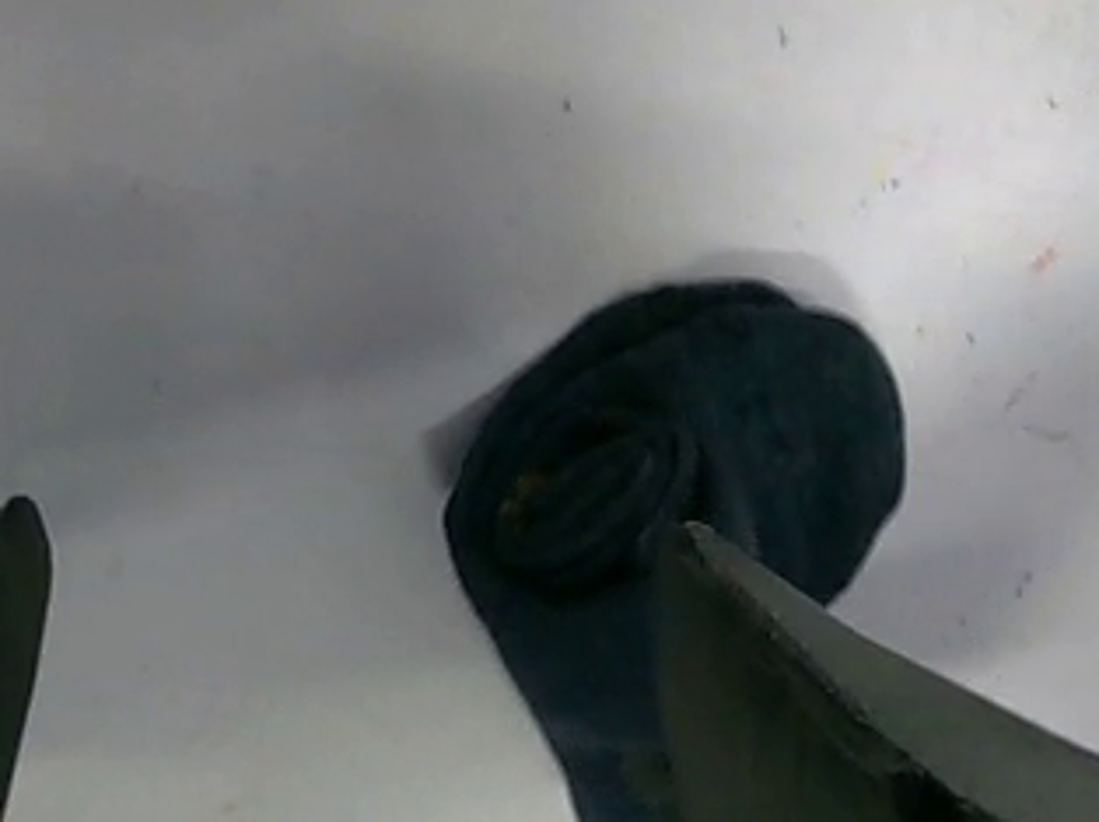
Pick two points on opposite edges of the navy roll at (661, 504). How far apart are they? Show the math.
Real span ≈ 7.7 cm
Opposite edges: (535, 718), (786, 294)
Apparent span = sqrt((786 - 535)^2 + (718 - 294)^2) = 493 px
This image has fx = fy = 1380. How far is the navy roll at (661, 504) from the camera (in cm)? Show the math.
Distance = focal length * real span / apparent span = 1380 * 7.7 / 493 = 21.6 cm
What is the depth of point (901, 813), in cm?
7.7
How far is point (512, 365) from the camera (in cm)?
20.3
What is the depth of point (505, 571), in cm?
20.0
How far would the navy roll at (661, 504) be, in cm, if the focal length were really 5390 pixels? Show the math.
Distance = focal length * real span / apparent span = 5390 * 7.7 / 493 = 84.2 cm
